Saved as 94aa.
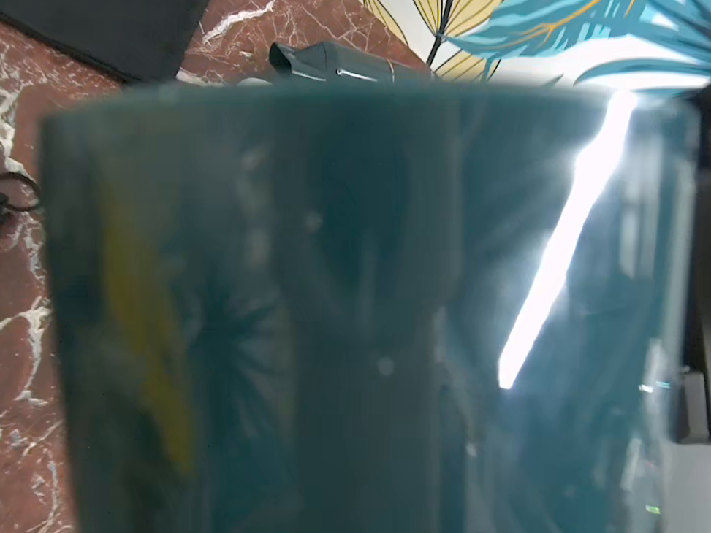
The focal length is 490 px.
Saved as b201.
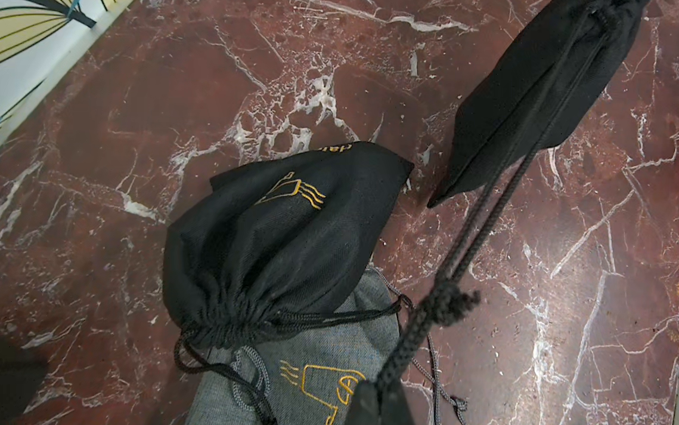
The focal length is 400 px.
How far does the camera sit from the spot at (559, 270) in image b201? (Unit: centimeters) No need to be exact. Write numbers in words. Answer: forty centimetres
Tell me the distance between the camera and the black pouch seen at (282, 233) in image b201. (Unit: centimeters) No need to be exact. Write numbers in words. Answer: twenty-seven centimetres
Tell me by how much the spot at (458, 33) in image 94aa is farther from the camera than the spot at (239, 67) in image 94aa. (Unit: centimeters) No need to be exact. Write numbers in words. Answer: twenty-one centimetres
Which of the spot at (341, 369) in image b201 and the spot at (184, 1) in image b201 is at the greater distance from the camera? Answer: the spot at (184, 1) in image b201
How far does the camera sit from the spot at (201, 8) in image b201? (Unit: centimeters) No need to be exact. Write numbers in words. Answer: forty-nine centimetres
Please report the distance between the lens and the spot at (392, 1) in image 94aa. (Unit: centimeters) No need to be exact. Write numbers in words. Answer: seventy-two centimetres
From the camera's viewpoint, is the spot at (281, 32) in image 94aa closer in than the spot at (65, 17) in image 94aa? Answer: no
